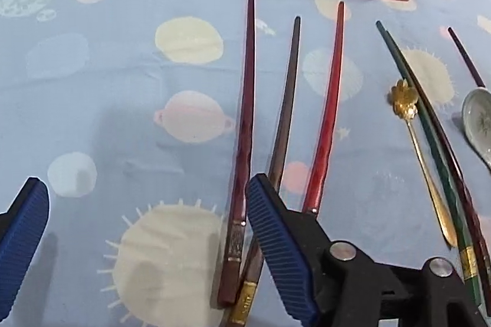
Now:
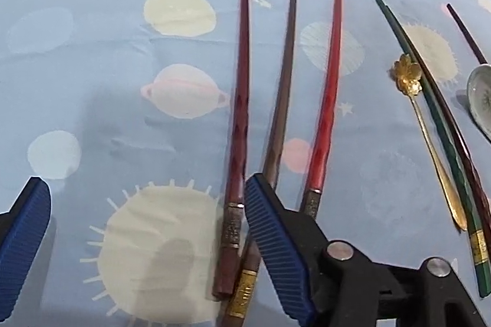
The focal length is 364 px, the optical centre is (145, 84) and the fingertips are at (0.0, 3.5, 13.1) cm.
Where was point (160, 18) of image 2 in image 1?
[170, 45]
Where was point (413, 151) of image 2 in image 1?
[407, 172]
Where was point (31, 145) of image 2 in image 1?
[50, 166]
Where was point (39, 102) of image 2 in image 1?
[56, 125]
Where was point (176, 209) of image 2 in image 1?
[184, 226]
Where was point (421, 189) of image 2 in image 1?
[413, 208]
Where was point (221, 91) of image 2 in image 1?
[227, 117]
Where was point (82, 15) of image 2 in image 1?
[96, 41]
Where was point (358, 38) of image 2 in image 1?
[358, 63]
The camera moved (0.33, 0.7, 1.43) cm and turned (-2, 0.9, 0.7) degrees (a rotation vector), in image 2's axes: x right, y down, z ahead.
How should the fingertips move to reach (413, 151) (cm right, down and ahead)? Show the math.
In image 1: (407, 172)
Lens distortion: too large to triangulate
Depth ≈ 16.6 cm
Right of the camera ≈ 15.5 cm
Down from the camera ≈ 3.9 cm
From the fingertips = (right, down, depth) - fingertips = (15.5, 3.9, 16.6) - (0.0, 3.5, 13.1) = (15.5, 0.4, 3.5) cm
Is that point where the fingertips would close? no
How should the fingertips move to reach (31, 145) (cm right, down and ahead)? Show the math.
In image 1: (50, 166)
Lens distortion: too large to triangulate
Depth ≈ 16.6 cm
Right of the camera ≈ -5.4 cm
Down from the camera ≈ 2.9 cm
From the fingertips = (right, down, depth) - fingertips = (-5.4, 2.9, 16.6) - (0.0, 3.5, 13.1) = (-5.4, -0.6, 3.5) cm
Is that point where the fingertips would close? no
